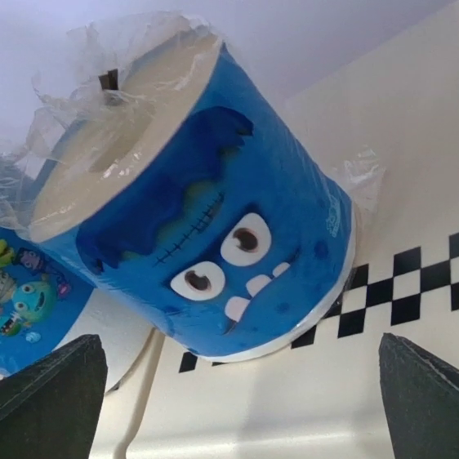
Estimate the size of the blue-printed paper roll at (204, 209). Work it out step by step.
Real size: about 12.2 cm
Opposite edges: (100, 115), (322, 316)
Size in pixels = sqrt((322 - 100)^2 + (316 - 115)^2) = 299 px
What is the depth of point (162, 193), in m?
0.179
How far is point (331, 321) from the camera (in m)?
0.228
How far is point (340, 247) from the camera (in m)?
0.230
